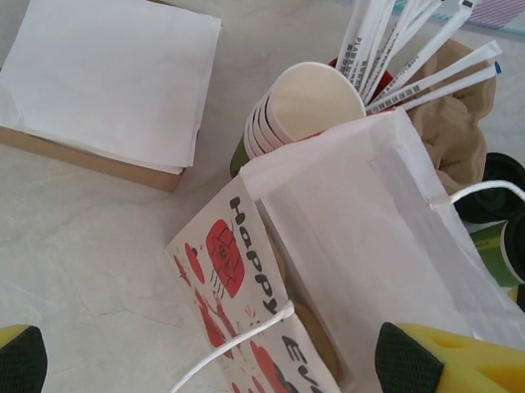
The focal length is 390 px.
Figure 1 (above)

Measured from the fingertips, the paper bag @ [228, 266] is 15.6 centimeters away.
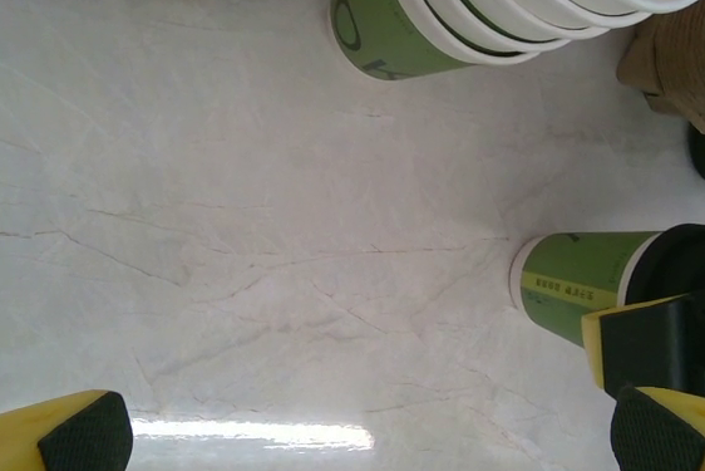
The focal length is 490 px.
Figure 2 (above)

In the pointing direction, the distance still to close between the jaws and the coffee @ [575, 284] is 16.0 centimeters.
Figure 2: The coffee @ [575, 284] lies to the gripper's right.
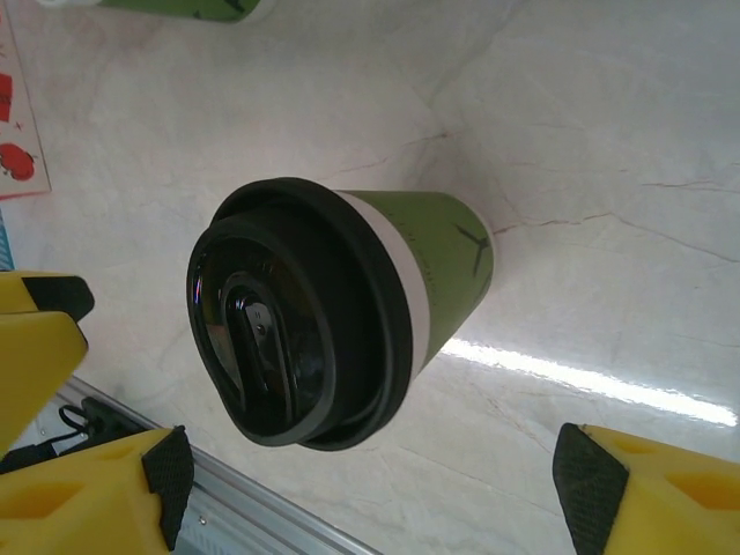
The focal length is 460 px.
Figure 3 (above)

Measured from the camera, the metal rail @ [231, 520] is 42.5 centimeters away.
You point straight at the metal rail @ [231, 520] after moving 12.8 centimeters to the left and 32.0 centimeters down.
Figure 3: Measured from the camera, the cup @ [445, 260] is 15.2 centimeters away.
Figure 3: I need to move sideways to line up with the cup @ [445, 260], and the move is 2.5 centimeters to the right.
